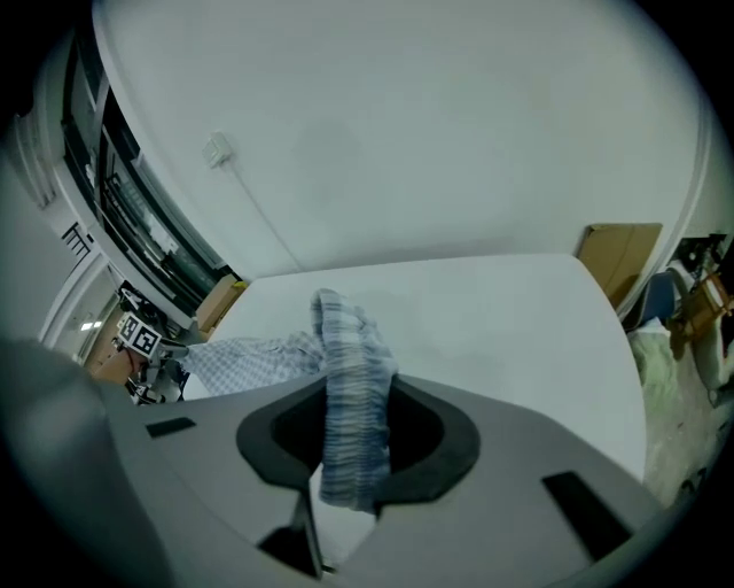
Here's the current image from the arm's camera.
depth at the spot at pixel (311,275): 60.0 cm
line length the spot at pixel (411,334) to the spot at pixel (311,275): 41.9 cm
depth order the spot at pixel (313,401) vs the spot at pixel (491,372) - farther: The spot at pixel (491,372)
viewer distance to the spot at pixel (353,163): 37.0 cm
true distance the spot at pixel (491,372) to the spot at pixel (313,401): 26.1 cm
